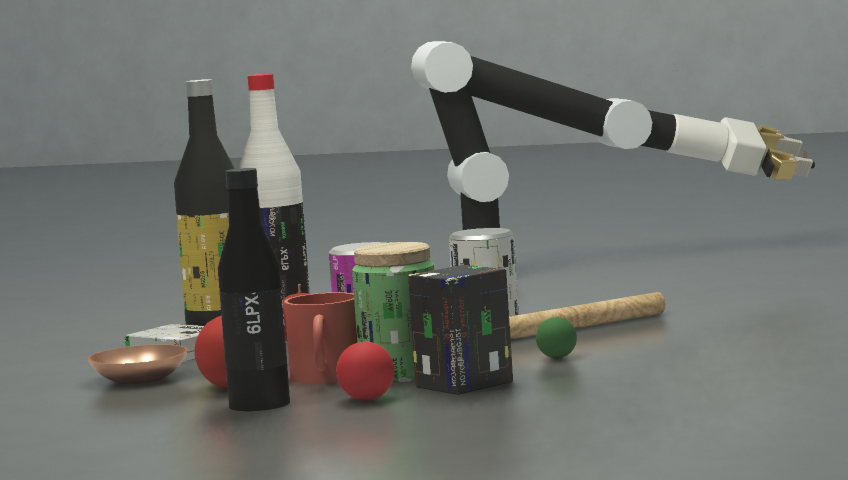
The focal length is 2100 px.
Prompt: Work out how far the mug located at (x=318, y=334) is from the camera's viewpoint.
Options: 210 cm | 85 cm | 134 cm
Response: 210 cm

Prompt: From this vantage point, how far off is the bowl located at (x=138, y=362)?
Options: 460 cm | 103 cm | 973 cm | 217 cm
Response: 217 cm

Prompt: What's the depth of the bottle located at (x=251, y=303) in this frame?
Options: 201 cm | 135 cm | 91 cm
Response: 201 cm

